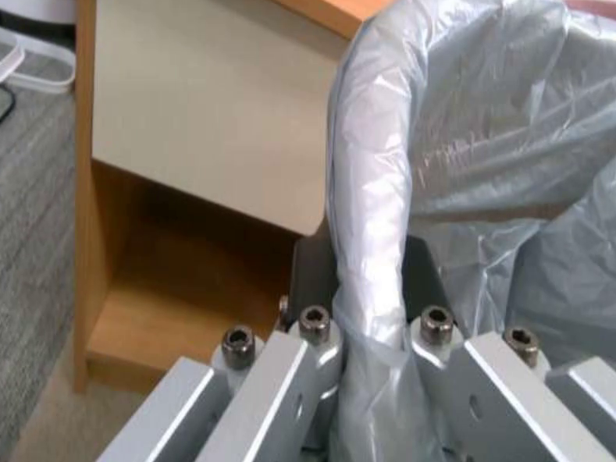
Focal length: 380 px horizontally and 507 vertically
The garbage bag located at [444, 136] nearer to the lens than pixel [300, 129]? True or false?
true
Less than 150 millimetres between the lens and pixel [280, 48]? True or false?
false
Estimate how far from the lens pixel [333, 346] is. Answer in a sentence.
From where the picture was taken, pixel [333, 346] is about 89 millimetres away.
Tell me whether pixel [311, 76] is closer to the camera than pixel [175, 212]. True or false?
true
